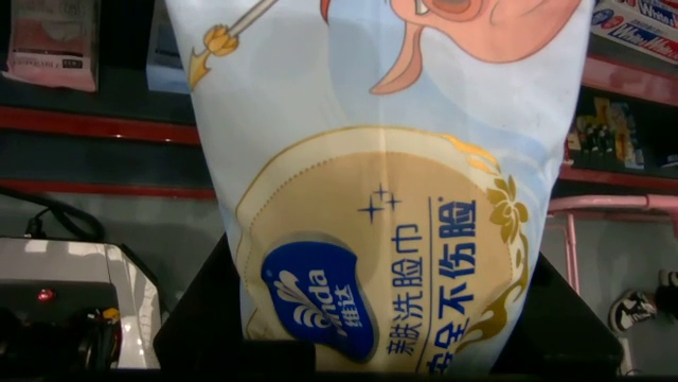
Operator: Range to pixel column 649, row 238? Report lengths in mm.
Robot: Approximately 1681 mm.
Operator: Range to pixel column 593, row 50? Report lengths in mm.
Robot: Approximately 416 mm.
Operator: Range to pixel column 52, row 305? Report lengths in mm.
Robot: Approximately 788 mm.
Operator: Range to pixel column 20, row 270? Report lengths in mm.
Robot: Approximately 785 mm.
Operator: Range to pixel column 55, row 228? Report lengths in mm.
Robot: Approximately 943 mm.
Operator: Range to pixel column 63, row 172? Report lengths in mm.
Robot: Approximately 907 mm.
